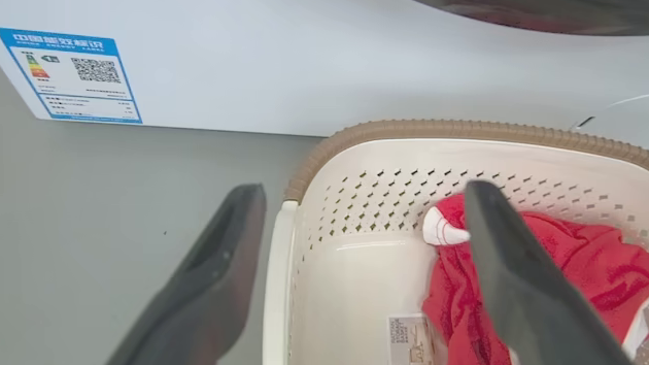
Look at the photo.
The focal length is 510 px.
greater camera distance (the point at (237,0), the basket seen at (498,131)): The basket seen at (498,131)
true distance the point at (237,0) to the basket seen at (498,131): 181 mm
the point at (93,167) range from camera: 417 mm
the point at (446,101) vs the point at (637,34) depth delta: 124 mm
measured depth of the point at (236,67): 329 mm
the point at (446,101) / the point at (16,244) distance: 334 mm
